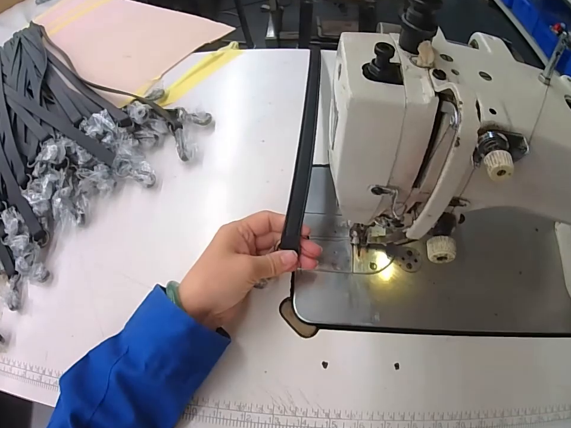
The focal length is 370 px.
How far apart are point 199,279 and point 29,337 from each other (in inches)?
9.34

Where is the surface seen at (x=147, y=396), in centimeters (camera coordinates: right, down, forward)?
(-10.9, 14.1, 24.5)

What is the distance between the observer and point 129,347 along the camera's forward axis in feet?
0.854

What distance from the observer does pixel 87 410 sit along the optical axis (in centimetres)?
22.4

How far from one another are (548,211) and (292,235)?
20.8 centimetres

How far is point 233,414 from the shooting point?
28.3 centimetres

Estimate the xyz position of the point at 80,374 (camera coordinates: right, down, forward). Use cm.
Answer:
(-16.9, 12.6, 24.4)

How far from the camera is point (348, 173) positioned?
0.207 meters

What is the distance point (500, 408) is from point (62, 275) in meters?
0.490

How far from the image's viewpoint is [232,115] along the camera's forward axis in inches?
17.94

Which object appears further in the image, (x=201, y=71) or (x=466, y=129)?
(x=201, y=71)

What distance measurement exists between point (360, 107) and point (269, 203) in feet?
0.766

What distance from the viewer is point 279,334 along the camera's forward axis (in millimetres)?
321

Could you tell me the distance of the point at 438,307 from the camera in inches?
12.90

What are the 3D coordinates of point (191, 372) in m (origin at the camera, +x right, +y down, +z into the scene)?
(-0.074, 0.123, 0.261)

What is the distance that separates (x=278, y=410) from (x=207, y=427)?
6.6cm

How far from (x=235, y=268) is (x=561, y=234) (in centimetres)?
39.5

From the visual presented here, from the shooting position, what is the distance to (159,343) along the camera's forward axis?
25.5 centimetres

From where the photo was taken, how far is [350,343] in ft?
1.035
